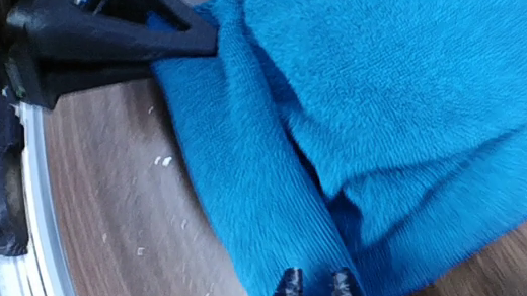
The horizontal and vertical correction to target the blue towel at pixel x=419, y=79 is thirty-four millimetres right and forty-eight millimetres up.
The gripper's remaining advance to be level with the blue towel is forty-one millimetres.
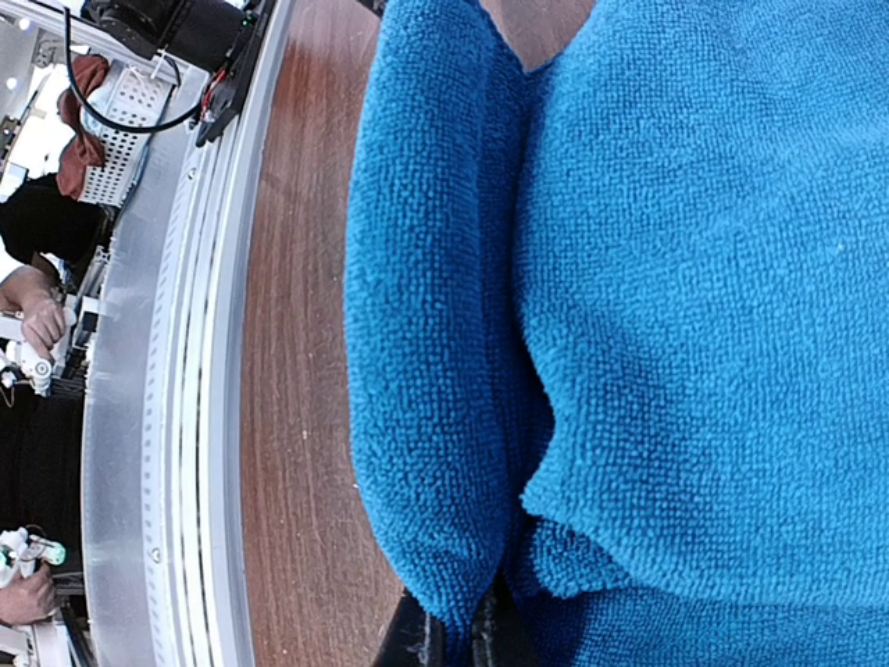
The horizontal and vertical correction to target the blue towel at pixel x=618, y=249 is twenty-seven millimetres right and sixty-nine millimetres up.
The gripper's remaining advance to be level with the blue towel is fourteen millimetres.
